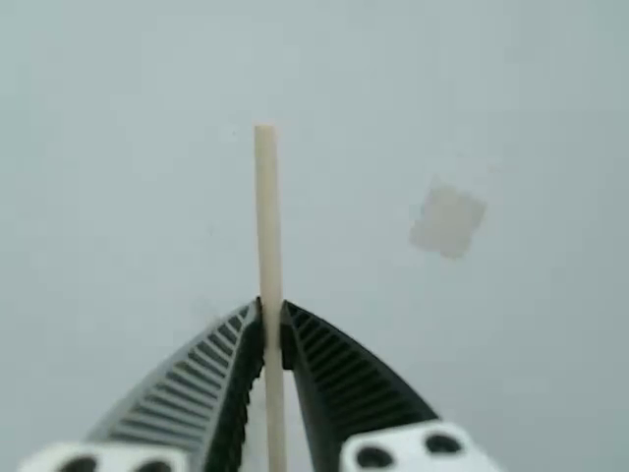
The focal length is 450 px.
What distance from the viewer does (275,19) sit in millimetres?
267

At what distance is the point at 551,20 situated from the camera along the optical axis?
284 mm

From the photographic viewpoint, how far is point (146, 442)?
7.4 centimetres

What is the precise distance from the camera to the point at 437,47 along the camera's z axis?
289 mm

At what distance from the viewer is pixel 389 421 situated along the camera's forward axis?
0.08 metres

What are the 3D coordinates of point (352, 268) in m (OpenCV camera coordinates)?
(0.032, 0.026, 0.316)

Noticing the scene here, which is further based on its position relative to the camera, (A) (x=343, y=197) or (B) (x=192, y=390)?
(A) (x=343, y=197)

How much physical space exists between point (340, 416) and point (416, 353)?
0.27m

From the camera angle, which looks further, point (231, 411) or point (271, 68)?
point (271, 68)

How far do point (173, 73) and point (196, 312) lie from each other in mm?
158

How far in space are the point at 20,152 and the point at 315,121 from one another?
0.18 meters

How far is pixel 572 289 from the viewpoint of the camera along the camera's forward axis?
326mm

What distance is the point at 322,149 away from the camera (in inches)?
11.73

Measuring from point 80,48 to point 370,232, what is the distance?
8.31 inches

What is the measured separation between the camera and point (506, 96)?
29.9 centimetres

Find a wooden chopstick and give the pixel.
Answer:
[264, 216]

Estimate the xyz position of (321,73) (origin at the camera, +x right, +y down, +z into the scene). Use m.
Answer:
(0.009, -0.100, 0.283)

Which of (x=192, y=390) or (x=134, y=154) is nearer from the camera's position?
(x=192, y=390)
